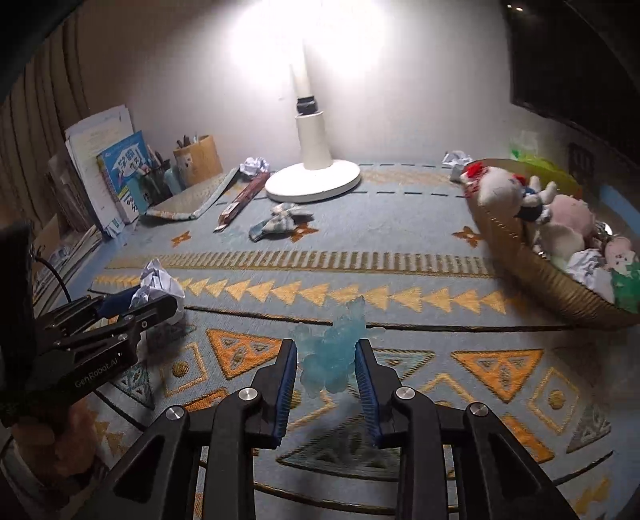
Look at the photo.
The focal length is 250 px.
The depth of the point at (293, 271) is 23.9 cm.
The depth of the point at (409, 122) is 36.0 cm.
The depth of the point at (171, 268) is 28.2 cm.
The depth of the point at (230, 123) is 41.4 cm.
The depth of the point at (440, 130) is 35.3 cm.
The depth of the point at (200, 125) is 41.8 cm.
